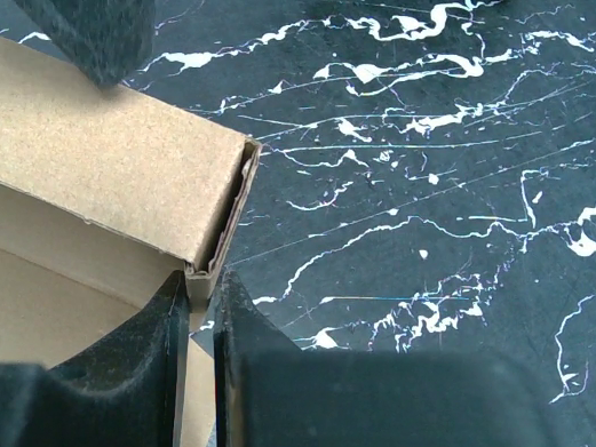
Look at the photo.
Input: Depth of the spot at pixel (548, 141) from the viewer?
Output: It's 33.3 cm away.
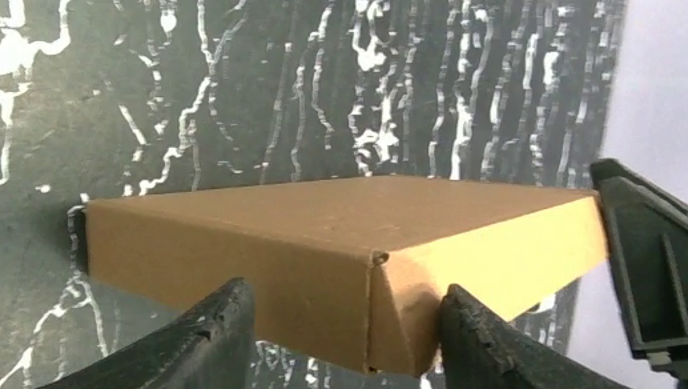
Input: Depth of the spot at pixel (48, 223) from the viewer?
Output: It's 20.4 cm away.
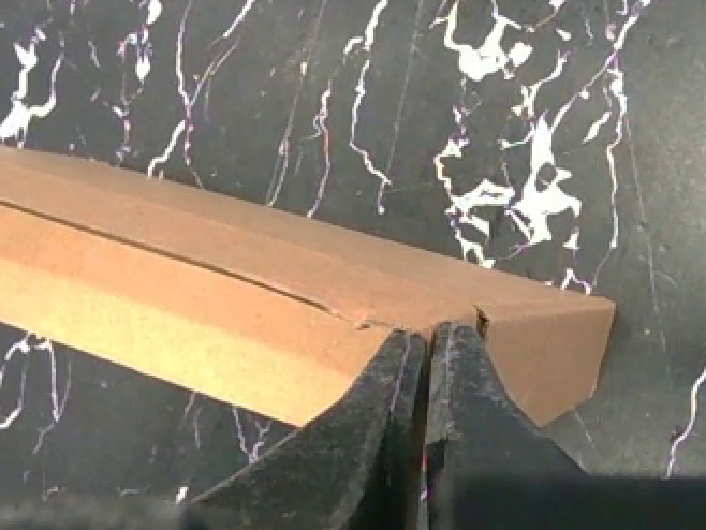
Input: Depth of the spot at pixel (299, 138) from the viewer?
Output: It's 33.3 cm away.
